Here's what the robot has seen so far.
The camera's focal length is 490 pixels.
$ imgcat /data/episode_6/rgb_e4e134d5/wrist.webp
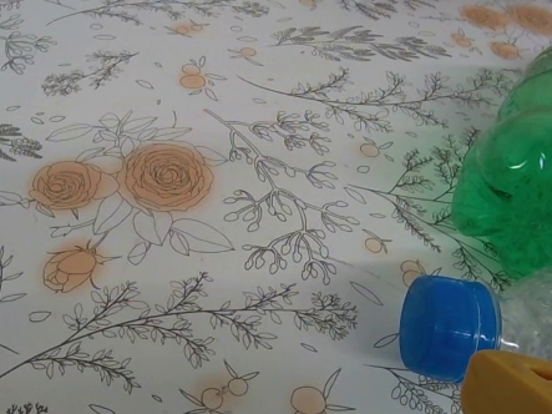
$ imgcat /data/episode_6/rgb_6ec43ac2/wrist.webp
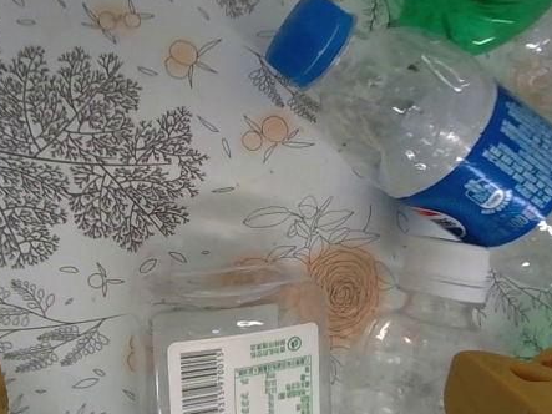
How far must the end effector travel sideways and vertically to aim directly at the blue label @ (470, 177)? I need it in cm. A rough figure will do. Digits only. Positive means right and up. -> (9, 0)
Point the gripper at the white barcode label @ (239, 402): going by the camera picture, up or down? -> down
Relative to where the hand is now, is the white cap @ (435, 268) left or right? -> right
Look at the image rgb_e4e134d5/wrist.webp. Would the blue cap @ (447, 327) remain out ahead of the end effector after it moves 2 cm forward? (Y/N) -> Y.
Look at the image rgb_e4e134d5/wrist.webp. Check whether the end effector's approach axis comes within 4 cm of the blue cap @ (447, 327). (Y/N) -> N.
